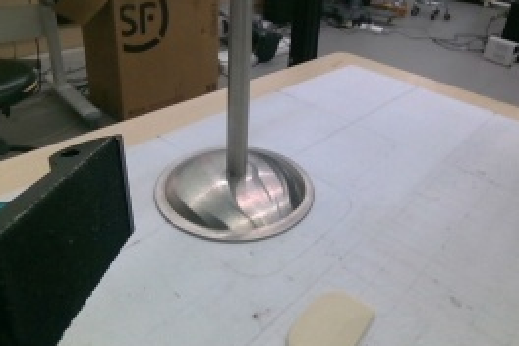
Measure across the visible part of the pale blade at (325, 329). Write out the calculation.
True size ≈ 5.3 cm
Endpoints: (289, 329), (368, 329)
Apparent size = 368 - 289 = 79 px
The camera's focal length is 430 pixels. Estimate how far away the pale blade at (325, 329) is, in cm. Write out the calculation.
Depth = focal length * true size / apparent size = 430 * 5.3 / 79 = 28.8 cm
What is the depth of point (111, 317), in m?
0.276
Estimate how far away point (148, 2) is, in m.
1.729
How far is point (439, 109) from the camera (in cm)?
63.0
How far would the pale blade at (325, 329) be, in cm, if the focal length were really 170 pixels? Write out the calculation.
Depth = focal length * true size / apparent size = 170 * 5.3 / 79 = 11.4 cm
